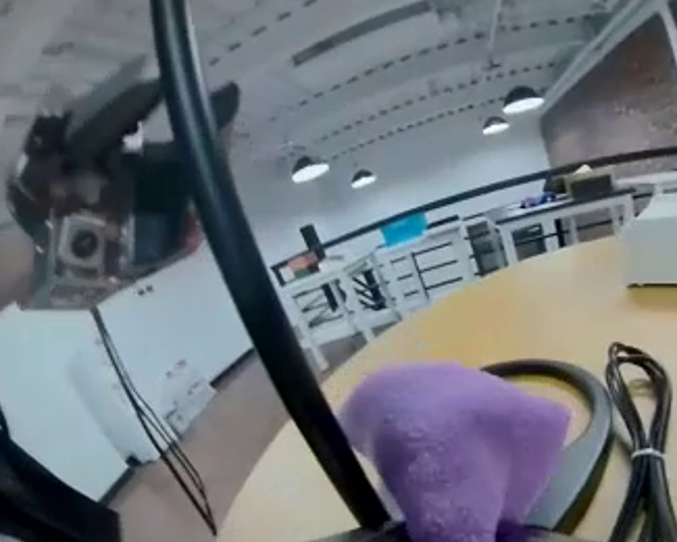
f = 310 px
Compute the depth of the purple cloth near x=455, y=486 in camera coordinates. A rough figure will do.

7 centimeters.

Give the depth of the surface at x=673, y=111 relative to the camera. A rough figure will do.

189 centimeters.

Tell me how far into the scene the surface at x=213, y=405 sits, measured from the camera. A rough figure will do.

313 centimeters.

